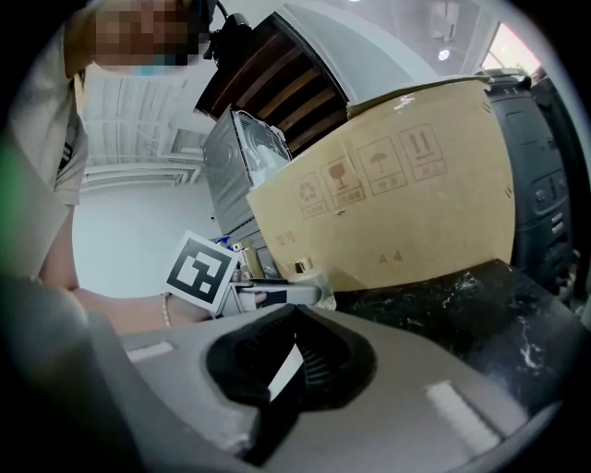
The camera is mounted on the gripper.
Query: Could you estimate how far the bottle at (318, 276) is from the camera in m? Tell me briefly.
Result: Depth: 0.214 meters.
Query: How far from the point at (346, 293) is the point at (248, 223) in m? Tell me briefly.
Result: About 0.664 meters apart.
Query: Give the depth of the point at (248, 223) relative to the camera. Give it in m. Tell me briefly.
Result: 0.774 meters, roughly.
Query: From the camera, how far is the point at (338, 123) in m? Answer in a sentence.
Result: The depth is 1.343 meters.
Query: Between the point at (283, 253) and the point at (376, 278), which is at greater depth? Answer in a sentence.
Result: It's the point at (283, 253).
